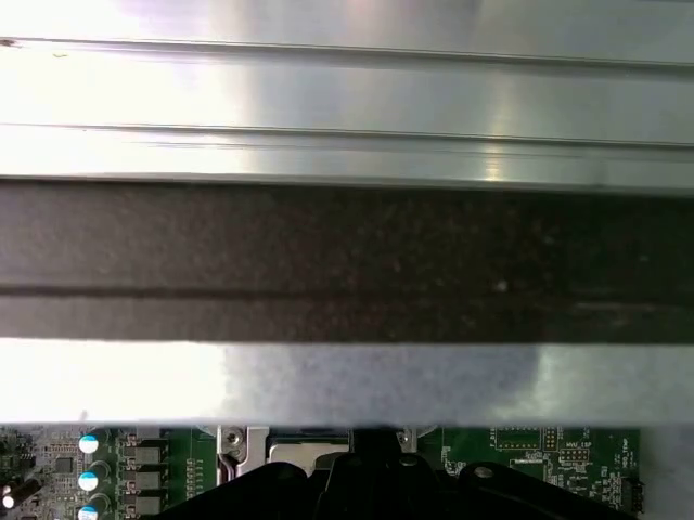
how far away is the spot at (329, 147) from the camera in this shot
Tell me briefly.

21.2 centimetres or so.

What distance is the spot at (175, 108) from the camera at? Tell me briefly.

Roughly 20.4 centimetres.

Tell me the distance from the camera to the spot at (214, 221). Tell me briefly.

Maybe 3.1 centimetres.

depth from camera for the spot at (586, 80)
Tell me briefly.

Close to 20.9 centimetres.

Distance of the spot at (91, 477) relative to the spot at (550, 24)? Tell me briefly.

Roughly 28.5 centimetres.

Camera-to-spot at (550, 24) range? Tell me briefly.

Looks like 20.5 centimetres.

